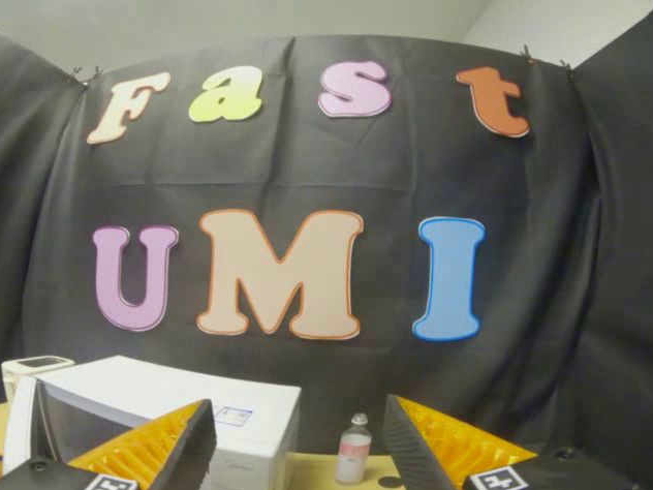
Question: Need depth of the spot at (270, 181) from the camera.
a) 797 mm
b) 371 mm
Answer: a

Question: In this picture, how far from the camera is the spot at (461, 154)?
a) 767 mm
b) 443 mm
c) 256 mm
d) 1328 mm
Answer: a

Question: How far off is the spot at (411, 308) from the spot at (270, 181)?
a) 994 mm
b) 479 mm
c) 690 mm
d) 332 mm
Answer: b

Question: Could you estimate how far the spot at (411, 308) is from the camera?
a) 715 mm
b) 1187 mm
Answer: a

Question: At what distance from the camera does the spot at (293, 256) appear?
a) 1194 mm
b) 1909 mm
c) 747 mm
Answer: c

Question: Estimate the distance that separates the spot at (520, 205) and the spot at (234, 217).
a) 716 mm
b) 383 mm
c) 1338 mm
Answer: a

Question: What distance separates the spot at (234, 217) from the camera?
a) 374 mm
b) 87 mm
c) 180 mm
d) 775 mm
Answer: d

